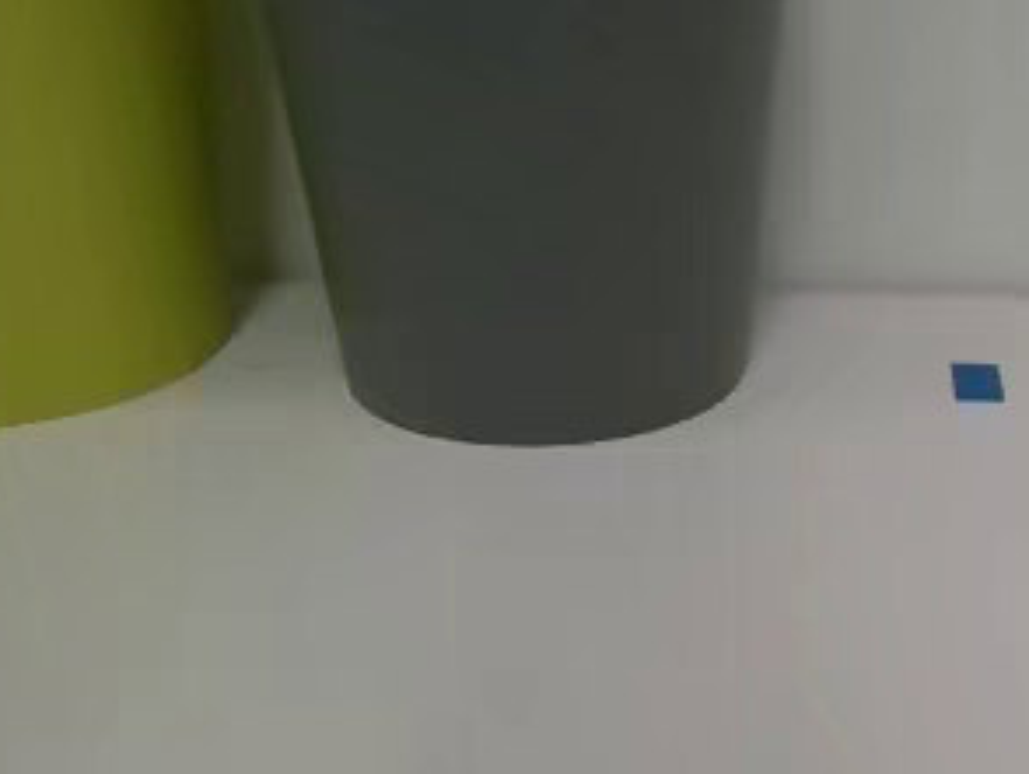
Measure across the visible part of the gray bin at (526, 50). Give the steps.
Physical size ≈ 16.2 cm
Edges: (285, 80), (771, 80)
Size in the image = 771 - 285 = 486 px
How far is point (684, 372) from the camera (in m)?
0.495
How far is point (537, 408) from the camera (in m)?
0.475
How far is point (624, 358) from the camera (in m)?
0.475
